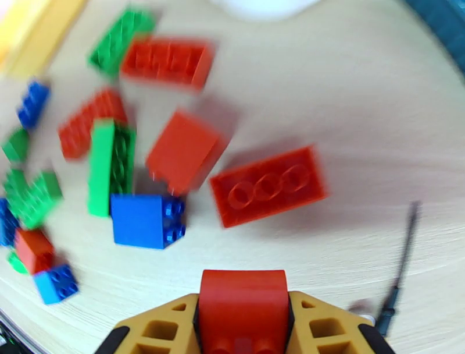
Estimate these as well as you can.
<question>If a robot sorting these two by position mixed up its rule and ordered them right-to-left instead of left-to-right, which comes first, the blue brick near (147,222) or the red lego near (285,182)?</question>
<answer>The red lego</answer>
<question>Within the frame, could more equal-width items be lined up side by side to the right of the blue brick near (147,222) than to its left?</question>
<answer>Yes</answer>
